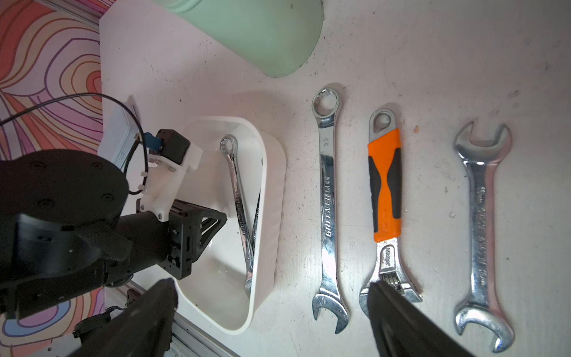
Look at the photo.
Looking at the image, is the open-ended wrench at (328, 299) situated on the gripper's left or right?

right

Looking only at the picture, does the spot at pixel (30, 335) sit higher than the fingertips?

no

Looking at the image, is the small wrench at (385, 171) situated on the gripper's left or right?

right

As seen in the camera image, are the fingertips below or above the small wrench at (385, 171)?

below

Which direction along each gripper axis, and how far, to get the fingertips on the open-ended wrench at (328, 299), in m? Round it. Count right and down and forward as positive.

(0.06, 0.14, 0.09)

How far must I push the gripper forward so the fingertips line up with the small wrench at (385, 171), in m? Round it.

0.12

